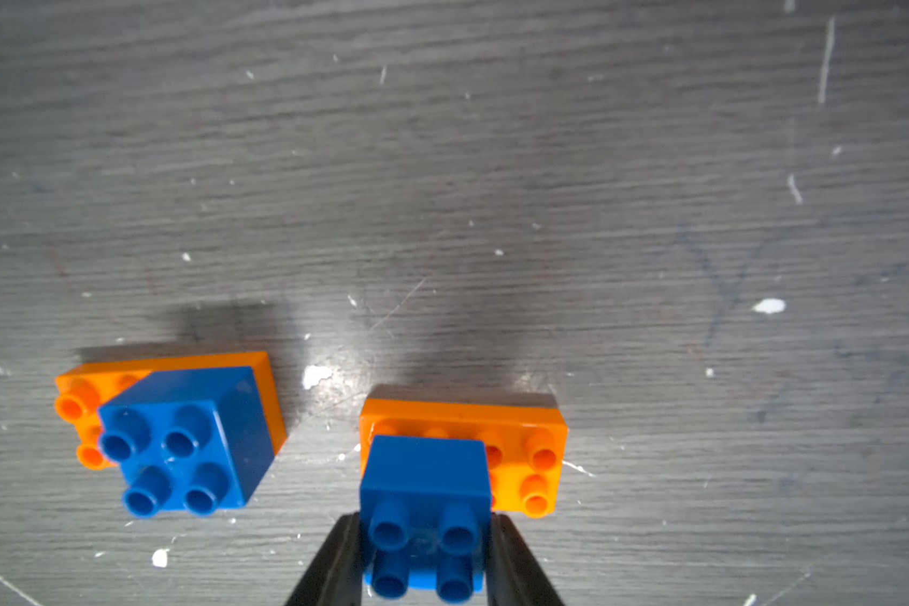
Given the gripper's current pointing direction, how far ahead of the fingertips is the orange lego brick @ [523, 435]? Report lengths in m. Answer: The approach depth from the fingertips to the orange lego brick @ [523, 435] is about 0.019 m.
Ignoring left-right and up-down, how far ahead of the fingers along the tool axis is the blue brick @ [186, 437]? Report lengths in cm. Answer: The along-axis distance from the fingertips to the blue brick @ [186, 437] works out to 0.7 cm.
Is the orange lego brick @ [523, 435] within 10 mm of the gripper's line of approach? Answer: no
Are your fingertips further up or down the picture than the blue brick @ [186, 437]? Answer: In the picture, the fingertips appear further down.
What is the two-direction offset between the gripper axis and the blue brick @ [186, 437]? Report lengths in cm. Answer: Aligning the claw with the blue brick @ [186, 437] in the gripper's own frame takes 6.4 cm left and 2.3 cm up.
